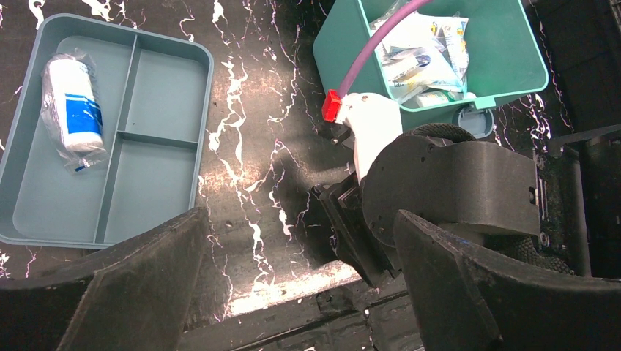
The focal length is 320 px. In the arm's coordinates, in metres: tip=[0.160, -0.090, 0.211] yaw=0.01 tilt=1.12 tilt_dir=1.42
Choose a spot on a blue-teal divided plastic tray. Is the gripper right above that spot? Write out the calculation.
Blue-teal divided plastic tray: pixel (87, 210)
Going straight down, the gripper lands at: (241, 233)
Error right in the picture ~ -0.145 m
Error up in the picture ~ 0.018 m
Picture right, in the arm's axes = (cos(yaw), sin(yaw)) = (cos(0.01), sin(0.01)) = (1.000, 0.010)
Picture up, in the arm's axes = (-sin(yaw), cos(yaw)) = (-0.010, 1.000)
Move = error right * picture right + error up * picture up = -0.145 * (1.000, 0.010) + 0.018 * (-0.010, 1.000) = (-0.145, 0.017) m
Target = tip + move = (0.160, -0.090) + (-0.145, 0.017) = (0.015, -0.073) m
Length of the move = sqrt((-0.145)**2 + 0.017**2) = 0.146 m
Lined up (within 0.02 m)? 0.146 >= 0.02, so no
